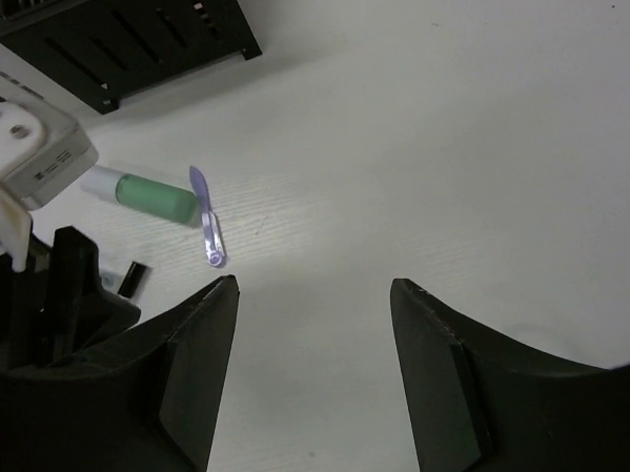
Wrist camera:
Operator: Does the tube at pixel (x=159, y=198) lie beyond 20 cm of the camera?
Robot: Yes
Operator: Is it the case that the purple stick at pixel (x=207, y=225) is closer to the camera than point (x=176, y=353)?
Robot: No
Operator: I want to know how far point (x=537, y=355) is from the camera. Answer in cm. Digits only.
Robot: 7.8
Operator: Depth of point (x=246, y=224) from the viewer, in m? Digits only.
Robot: 0.390
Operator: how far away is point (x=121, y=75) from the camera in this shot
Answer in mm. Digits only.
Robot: 391
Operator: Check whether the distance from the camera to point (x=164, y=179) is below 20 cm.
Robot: No
